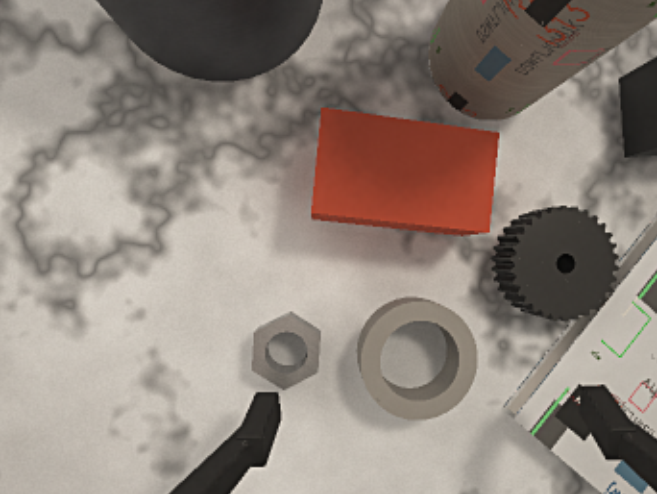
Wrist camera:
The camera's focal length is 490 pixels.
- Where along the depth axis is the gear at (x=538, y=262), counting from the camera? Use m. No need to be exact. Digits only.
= 0.19
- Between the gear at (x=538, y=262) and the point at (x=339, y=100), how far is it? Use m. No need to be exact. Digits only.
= 0.11
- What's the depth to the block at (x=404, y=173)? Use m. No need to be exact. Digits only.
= 0.17
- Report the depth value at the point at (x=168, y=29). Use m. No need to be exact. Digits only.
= 0.16
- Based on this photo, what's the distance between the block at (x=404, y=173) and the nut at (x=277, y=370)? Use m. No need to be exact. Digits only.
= 0.09
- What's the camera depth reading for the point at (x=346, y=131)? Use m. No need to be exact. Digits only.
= 0.17
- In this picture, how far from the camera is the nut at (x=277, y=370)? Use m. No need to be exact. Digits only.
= 0.19
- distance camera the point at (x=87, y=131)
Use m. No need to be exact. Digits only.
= 0.21
